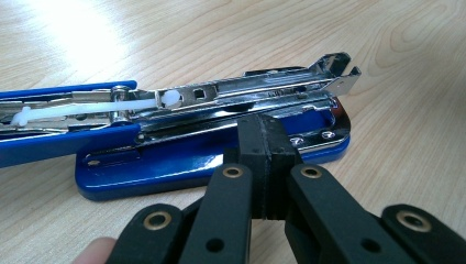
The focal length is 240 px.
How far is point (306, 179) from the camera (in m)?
0.067
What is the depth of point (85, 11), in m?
0.177
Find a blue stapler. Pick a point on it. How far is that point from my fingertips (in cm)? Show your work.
Where the fingertips would meet: at (254, 136), depth: about 11.2 cm
Blue stapler: at (147, 138), depth: about 9.9 cm
Forward = object depth - fingertip depth = 9.9 - 11.2 = -1.3 cm
Right of the fingertips: about -4.5 cm
Down from the fingertips: about 0.0 cm
Straight-line distance = sqrt(forward^2 + right^2 + down^2) = sqrt((-1.3)^2 + (-4.5)^2 + 0.0^2) = 4.7 cm
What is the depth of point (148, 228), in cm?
5.4
